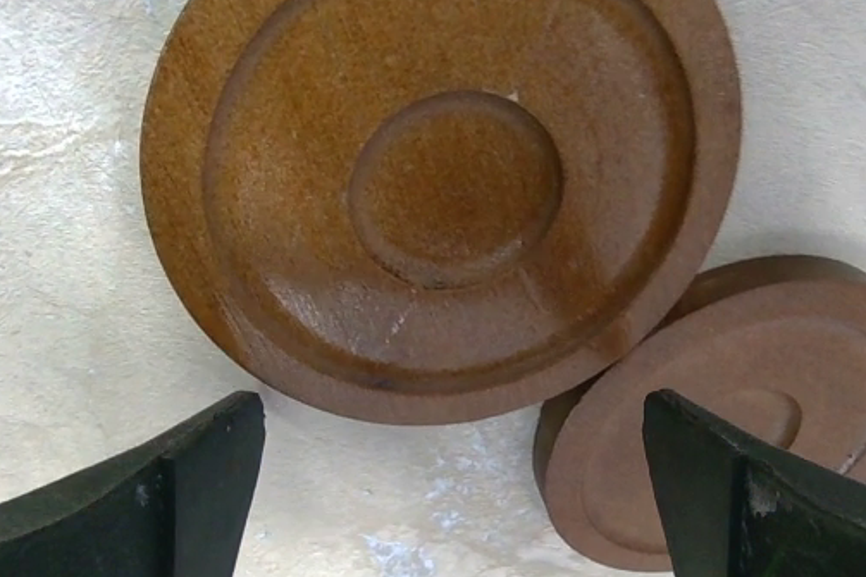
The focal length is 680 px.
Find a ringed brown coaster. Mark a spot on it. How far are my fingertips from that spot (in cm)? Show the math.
Where the fingertips would meet: pixel (452, 403), depth ≈ 15.0 cm
Ringed brown coaster: pixel (439, 142), depth ≈ 12.1 cm
Ahead = object depth − fingertip depth = 12.1 − 15.0 = -2.9 cm
Right of the fingertips ≈ -0.2 cm
Down from the fingertips ≈ -5.0 cm
Distance = √(ahead² + right² + down²) = √((-2.9)² + (-0.2)² + (-5.0)²) = 5.8 cm
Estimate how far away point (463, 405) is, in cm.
15.4
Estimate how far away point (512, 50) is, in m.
0.11
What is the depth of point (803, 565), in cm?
8.1
